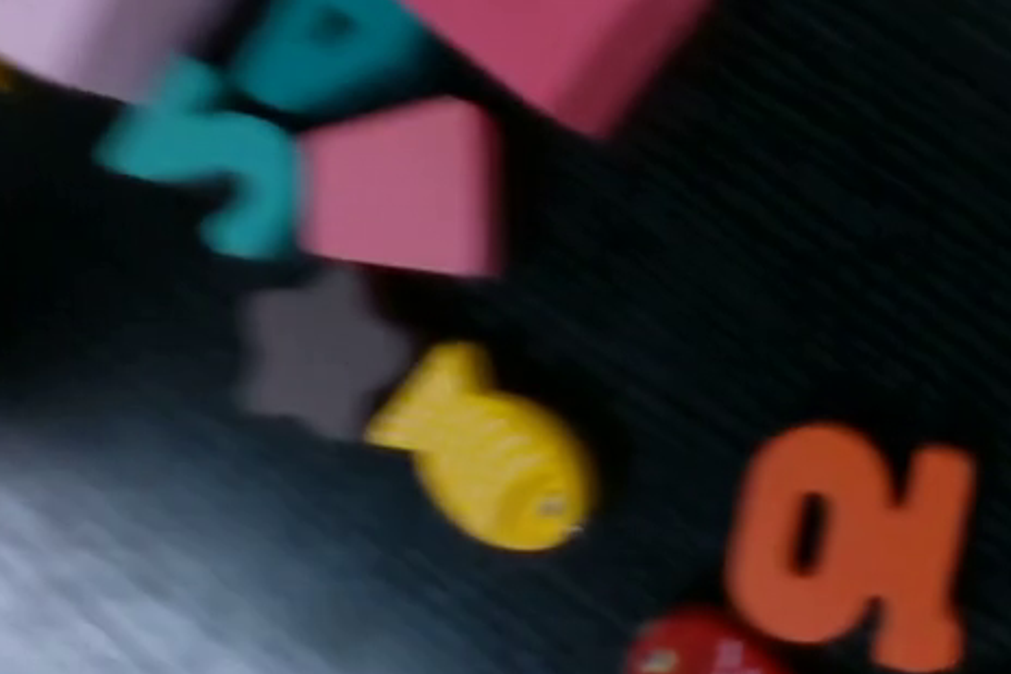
Set the gripper width for the yellow fish: how wide is it in metres? Approx. 0.030 meters.
Measure the yellow fish for me, longest side. Report lengths in metres. Approx. 0.047 meters.
How far back from the lens is the yellow fish in metres? Approx. 0.263 meters.
Say how far the yellow fish at (484, 450) is from the orange number ten at (857, 544). Report lengths in metres. Approx. 0.075 meters.
